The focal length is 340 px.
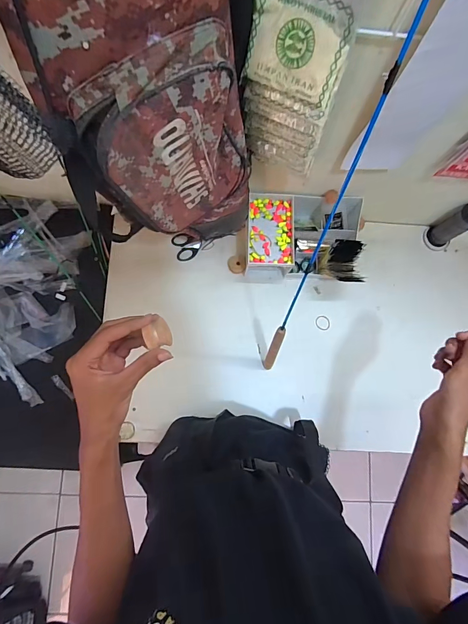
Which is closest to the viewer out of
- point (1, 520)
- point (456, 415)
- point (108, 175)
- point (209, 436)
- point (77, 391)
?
point (108, 175)

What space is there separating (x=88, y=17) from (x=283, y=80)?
0.647 feet

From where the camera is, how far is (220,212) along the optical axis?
545mm

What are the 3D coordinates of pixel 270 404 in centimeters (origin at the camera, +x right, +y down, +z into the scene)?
(7.7, 19.2, 71.4)

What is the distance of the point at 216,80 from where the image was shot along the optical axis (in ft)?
0.93

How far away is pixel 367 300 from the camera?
741 mm

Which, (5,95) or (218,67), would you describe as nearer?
(5,95)

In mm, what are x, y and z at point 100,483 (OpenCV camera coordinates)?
(-138, 177, 356)

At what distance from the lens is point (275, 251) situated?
66.8cm

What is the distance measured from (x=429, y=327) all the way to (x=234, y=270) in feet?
1.65

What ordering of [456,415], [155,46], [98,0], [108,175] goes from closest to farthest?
[98,0]
[155,46]
[108,175]
[456,415]

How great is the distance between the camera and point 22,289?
0.70 meters

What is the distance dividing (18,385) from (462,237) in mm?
972

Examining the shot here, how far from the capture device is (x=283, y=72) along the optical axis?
0.34 metres

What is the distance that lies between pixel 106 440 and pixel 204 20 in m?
0.38

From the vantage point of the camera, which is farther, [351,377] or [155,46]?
[351,377]

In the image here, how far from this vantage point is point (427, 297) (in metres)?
0.82

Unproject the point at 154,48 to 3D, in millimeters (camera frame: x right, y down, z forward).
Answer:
(-59, -196, 255)

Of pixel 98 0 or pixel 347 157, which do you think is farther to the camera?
pixel 347 157

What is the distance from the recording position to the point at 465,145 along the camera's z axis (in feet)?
1.63

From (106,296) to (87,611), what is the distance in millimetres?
533

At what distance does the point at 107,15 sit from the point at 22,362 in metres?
0.62

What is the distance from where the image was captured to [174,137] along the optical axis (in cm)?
31.4
